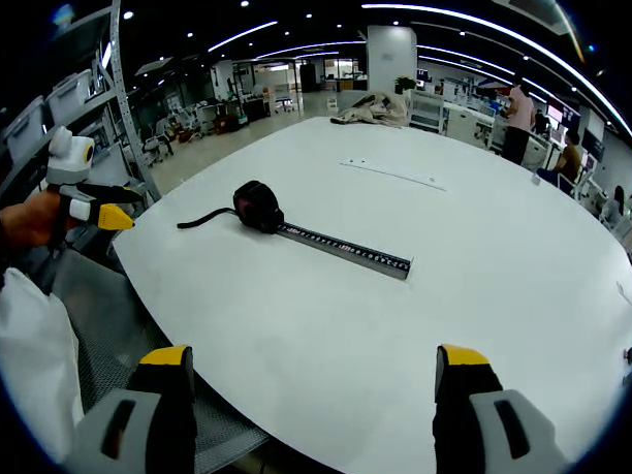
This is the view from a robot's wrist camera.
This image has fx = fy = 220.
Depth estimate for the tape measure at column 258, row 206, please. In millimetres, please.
approximately 354 millimeters
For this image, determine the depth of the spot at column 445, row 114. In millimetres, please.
approximately 2302 millimeters
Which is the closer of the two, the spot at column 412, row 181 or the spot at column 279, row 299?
the spot at column 279, row 299
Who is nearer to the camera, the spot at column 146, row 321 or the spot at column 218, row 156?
the spot at column 146, row 321
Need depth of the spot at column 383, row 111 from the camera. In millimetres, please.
approximately 989 millimeters
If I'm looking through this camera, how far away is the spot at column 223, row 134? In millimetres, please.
approximately 3921 millimeters
